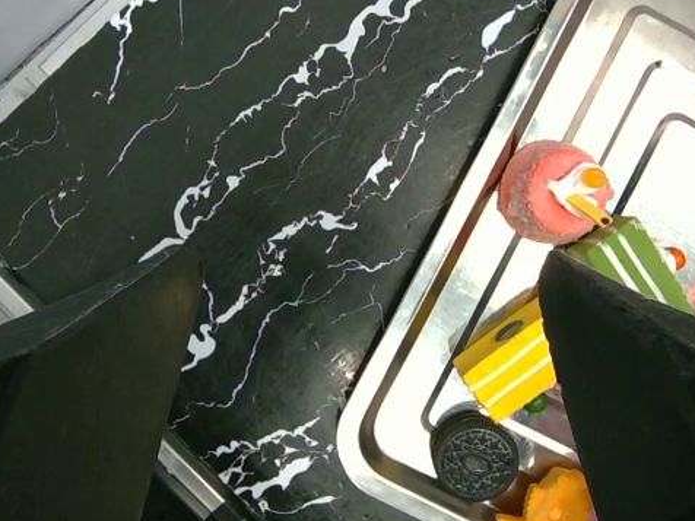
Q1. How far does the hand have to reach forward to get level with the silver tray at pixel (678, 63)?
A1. 17.8 cm.

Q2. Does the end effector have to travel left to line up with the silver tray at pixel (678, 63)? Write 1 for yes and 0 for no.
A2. 0

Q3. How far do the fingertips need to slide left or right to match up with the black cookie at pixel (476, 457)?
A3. 5.7 cm to the right.

